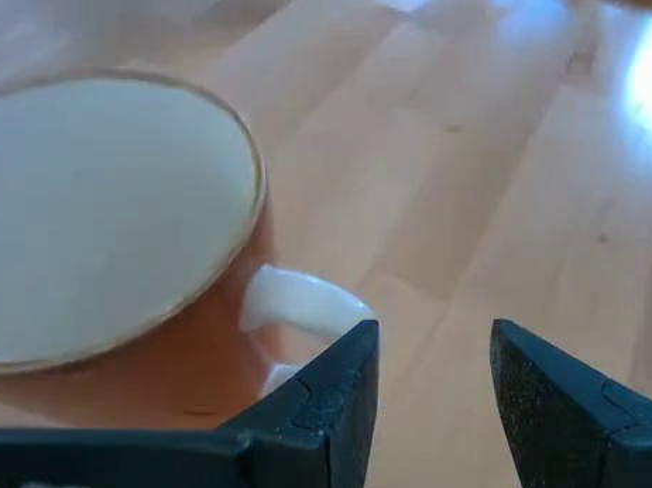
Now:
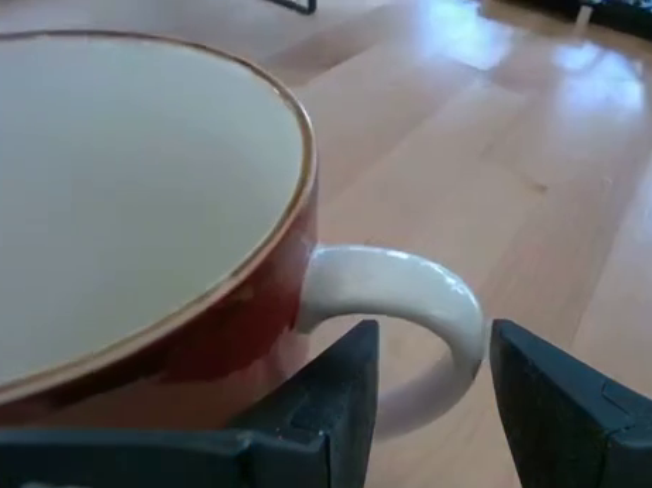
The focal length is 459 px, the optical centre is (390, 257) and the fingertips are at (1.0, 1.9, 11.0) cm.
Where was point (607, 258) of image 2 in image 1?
[506, 189]
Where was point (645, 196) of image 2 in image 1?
[546, 130]
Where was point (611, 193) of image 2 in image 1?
[517, 129]
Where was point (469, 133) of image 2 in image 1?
[392, 80]
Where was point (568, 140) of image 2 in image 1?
[485, 76]
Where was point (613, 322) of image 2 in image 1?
[505, 243]
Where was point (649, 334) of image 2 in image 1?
[534, 250]
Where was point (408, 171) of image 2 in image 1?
[335, 123]
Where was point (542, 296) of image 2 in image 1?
[446, 228]
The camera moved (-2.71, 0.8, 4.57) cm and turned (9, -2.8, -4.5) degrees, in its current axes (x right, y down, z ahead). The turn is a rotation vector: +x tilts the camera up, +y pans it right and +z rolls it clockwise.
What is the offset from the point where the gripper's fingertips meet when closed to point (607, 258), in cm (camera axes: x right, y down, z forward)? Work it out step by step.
In image 1: (506, 189)
Lens distortion: small
Corrected for the turn = (506, 189) rotated by (-9, 2.8, 4.5) degrees = (531, 271)
Shift in x = 531 - 607 = -76 px
Pixels from centre = 531 - 390 = 141 px
Depth = (focal length × move right - pixels from centre × move ahead) / shift = (459 × (-2.71) - 141 × 4.57) / (-76) = (-1243.89 - 644.37) / (-76) = -1888.26 / (-76) = 24.8 cm
Right of the camera = (x - centre x) × depth / focal length = (607 - 390) × 24.8 / 459 = 11.7 cm
Down from the camera = (y - centre y) × depth / focal length = (258 - 257) × 24.8 / 459 = 0.1 cm
Offset = (right, down, depth) - fingertips = (11.7, 0.1, 24.8) - (1.0, 1.9, 11.0) = (10.7, -1.8, 13.8) cm
Would the fingertips close on that exact spot? no
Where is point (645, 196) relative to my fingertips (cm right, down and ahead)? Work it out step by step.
In image 1: (546, 130)
Lens distortion: small
Corrected for the turn = (546, 130) rotated by (-9, 2.8, 4.5) degrees = (573, 217)
Shift in x = 573 - 645 = -72 px
Pixels from centre = 573 - 390 = 183 px
Depth = (focal length × move right - pixels from centre × move ahead) / shift = (459 × (-2.71) - 183 × 4.57) / (-72) = (-1243.89 - 836.31) / (-72) = -2080.2 / (-72) = 28.9 cm
Right of the camera ≈ 16.2 cm
Down from the camera ≈ -3.8 cm
Offset = (right, down, depth) - fingertips = (16.2, -3.8, 28.9) - (1.0, 1.9, 11.0) = (15.2, -5.7, 17.9) cm
Would the fingertips close on that exact spot? no
